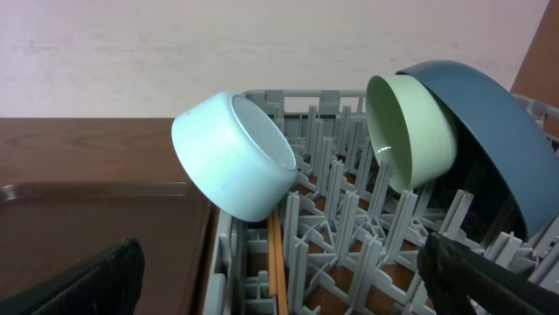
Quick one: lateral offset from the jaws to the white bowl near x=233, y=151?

3.1 centimeters to the left

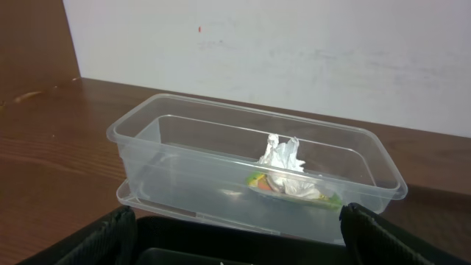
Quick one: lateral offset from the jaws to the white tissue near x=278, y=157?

5.8 centimeters to the right

